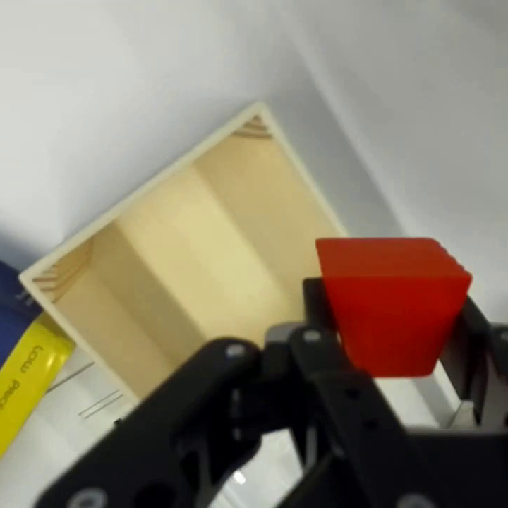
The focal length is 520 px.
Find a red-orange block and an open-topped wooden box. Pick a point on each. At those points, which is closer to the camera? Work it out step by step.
Red-orange block: pixel (395, 279), depth ≈ 14.7 cm
Open-topped wooden box: pixel (178, 274), depth ≈ 29.7 cm
Comparison: 14.7 < 29.7
Closer: red-orange block
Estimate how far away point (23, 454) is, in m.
0.322
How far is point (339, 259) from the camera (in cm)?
16.1
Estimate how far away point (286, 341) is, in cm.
13.2
